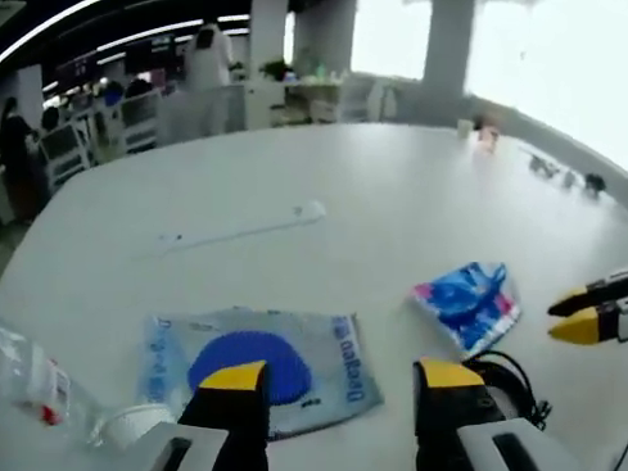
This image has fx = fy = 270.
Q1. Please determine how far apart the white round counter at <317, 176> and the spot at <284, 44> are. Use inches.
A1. 207 in

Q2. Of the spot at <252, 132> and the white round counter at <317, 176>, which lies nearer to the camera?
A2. The white round counter at <317, 176>

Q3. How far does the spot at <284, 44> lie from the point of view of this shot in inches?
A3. 171 in

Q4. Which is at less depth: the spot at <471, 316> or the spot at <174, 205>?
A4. The spot at <471, 316>

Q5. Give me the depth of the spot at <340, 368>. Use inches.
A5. 9 in

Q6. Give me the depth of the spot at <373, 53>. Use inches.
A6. 122 in

